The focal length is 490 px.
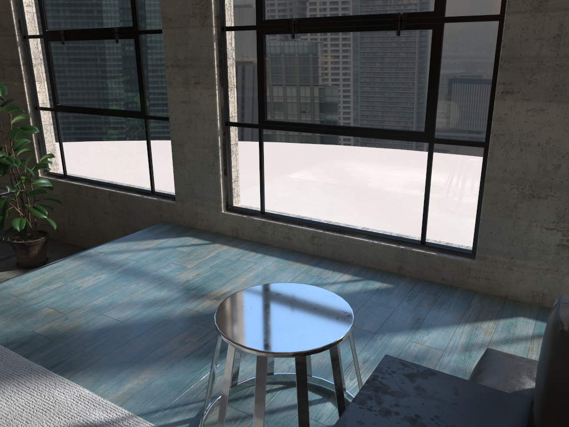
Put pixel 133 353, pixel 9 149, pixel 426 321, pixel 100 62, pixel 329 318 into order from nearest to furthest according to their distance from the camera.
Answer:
1. pixel 329 318
2. pixel 133 353
3. pixel 426 321
4. pixel 100 62
5. pixel 9 149

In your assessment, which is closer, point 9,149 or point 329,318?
point 329,318

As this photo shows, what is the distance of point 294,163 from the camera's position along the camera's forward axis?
3260 mm

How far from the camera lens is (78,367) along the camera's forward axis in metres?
2.11

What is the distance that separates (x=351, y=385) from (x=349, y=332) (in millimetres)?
607

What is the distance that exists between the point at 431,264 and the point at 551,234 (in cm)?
65

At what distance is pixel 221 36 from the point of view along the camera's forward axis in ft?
10.7

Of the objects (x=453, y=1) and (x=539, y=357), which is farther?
(x=453, y=1)

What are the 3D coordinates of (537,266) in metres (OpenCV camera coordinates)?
(1.31, 0.27, 2.56)

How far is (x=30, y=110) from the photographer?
458 cm

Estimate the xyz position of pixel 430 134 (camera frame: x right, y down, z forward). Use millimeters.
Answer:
(811, -439, 2729)

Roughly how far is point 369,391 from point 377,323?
3.66ft

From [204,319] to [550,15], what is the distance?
2.17 meters

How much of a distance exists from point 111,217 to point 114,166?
45 cm

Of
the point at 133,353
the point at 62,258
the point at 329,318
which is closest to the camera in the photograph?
the point at 329,318

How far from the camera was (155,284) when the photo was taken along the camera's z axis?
9.44 feet

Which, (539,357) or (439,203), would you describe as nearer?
(539,357)

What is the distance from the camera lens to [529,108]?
2384 millimetres

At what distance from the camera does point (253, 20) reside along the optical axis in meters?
3.14

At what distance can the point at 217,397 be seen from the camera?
6.10 feet

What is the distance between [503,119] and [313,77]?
1134mm

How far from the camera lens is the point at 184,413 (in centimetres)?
184

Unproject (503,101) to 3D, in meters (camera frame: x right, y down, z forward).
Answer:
(1.08, -0.55, 2.44)
